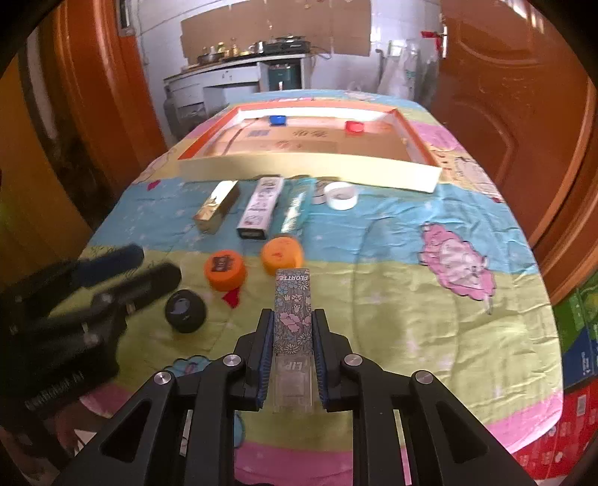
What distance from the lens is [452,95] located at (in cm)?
59.6

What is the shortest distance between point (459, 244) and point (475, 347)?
0.10 meters

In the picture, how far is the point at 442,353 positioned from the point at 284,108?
0.43 meters

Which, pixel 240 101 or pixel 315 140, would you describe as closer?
pixel 315 140

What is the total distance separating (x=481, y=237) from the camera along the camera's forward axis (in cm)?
17.6

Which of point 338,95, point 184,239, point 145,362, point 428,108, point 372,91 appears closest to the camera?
point 145,362

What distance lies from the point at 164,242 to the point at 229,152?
0.525ft

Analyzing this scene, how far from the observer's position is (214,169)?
0.24 metres

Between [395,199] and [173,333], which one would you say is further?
[395,199]

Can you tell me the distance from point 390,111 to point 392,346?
395mm

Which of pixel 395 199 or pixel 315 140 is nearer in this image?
pixel 395 199

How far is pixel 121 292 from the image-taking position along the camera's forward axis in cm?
8.7

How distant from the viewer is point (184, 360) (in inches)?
5.08

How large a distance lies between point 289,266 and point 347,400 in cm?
10.5

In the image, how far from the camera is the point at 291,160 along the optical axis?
22.0 cm

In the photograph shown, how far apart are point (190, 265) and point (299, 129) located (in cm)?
25.8

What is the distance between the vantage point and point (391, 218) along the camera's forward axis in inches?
7.64

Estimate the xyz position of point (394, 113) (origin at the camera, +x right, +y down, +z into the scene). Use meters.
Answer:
(0.180, -0.259, 0.331)

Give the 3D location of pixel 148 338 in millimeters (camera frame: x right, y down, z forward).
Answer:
(-108, 61, 137)

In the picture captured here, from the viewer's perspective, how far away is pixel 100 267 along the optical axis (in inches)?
4.54

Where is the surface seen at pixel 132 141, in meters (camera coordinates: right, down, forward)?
(-0.254, -0.180, 0.263)

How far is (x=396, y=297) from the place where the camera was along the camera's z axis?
0.482 ft

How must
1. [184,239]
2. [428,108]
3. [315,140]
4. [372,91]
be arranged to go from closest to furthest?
[184,239]
[315,140]
[428,108]
[372,91]
